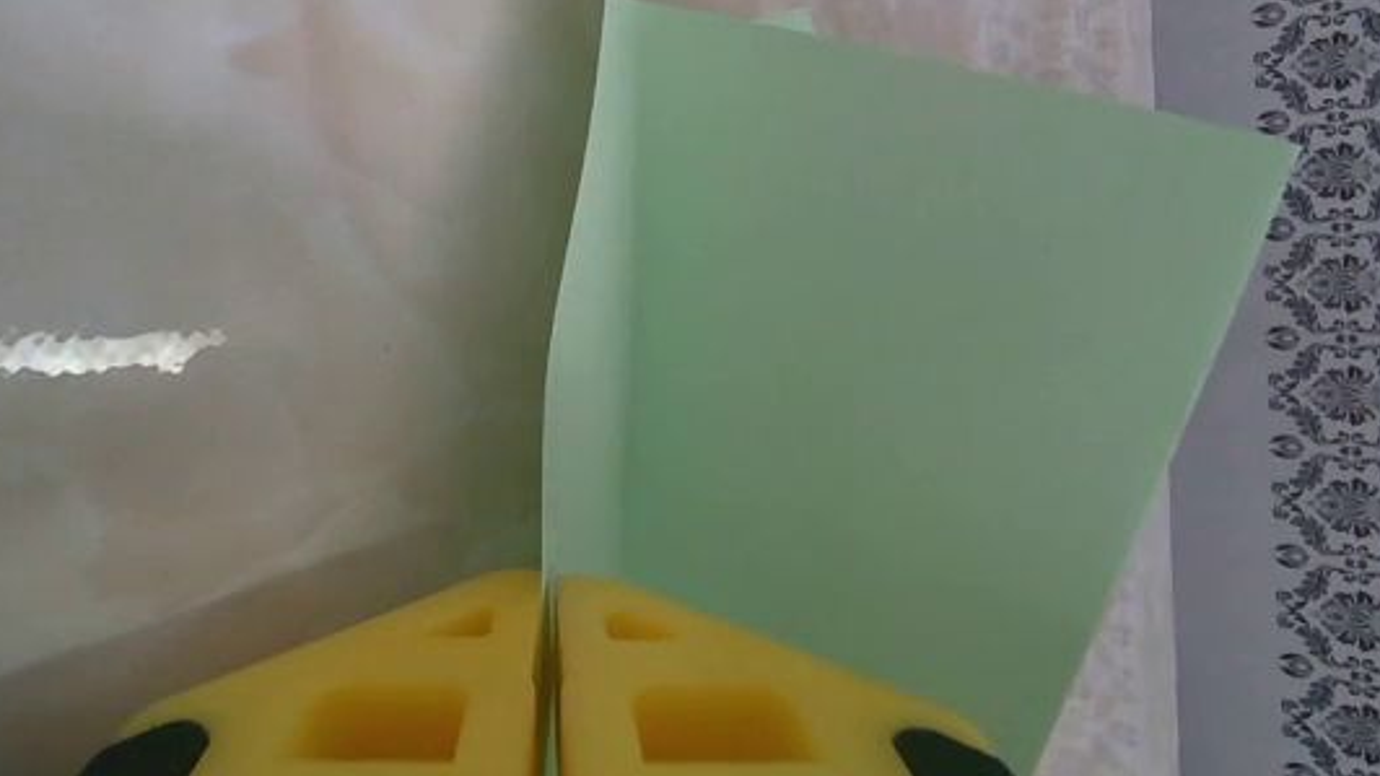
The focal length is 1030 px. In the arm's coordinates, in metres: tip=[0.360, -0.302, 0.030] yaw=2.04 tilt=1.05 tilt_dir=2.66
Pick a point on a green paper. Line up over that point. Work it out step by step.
Green paper: at (893, 310)
Where the gripper would land: (432, 594)
Error right in the picture: about 0.043 m
Error up in the picture: about 0.030 m
Picture right, in the arm's axes = (cos(yaw), sin(yaw)) = (cos(2.04), sin(2.04)) = (-0.452, 0.892)
Picture up, in the arm's axes = (-sin(yaw), cos(yaw)) = (-0.892, -0.452)
Move = error right * picture right + error up * picture up = 0.043 * (-0.452, 0.892) + 0.030 * (-0.892, -0.452) = (-0.046, 0.025) m
Target = tip + move = (0.360, -0.302) + (-0.046, 0.025) = (0.314, -0.277) m
Distance to move = sqrt((-0.046)^2 + 0.025^2) = 0.052 m
Lined up to begin with (within 0.02 m)? 0.052 >= 0.02, so no
